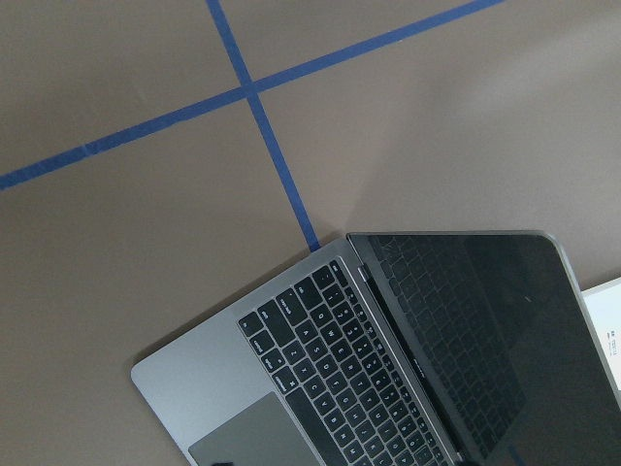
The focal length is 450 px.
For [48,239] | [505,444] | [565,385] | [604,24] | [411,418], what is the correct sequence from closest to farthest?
[565,385], [48,239], [505,444], [411,418], [604,24]

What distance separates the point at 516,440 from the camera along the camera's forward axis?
1.158 ft

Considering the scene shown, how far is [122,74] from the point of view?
0.352m

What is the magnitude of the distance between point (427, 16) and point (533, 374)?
0.320 metres

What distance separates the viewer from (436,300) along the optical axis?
339mm

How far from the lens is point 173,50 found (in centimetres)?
36.1

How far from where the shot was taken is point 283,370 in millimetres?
395

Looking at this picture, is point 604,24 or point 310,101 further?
point 604,24

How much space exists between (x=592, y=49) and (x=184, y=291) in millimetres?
476

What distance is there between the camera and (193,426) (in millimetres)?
378

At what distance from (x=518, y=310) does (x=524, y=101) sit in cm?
27.3

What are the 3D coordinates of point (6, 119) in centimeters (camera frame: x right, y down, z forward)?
(-22.6, -8.5, 33.3)

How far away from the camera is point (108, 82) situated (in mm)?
349

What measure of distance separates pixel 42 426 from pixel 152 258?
156 mm

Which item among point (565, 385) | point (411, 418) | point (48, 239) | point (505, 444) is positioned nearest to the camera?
point (565, 385)

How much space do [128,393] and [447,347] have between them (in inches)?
10.34

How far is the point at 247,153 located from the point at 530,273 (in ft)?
0.783

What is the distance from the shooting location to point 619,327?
487 millimetres

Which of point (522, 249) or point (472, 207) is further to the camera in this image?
point (472, 207)

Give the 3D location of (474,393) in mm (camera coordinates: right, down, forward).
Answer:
(134, 129, 367)

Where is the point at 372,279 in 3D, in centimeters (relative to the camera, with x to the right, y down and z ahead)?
(5.7, 4.1, 41.3)

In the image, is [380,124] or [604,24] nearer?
[380,124]

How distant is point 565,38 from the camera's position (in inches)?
18.05
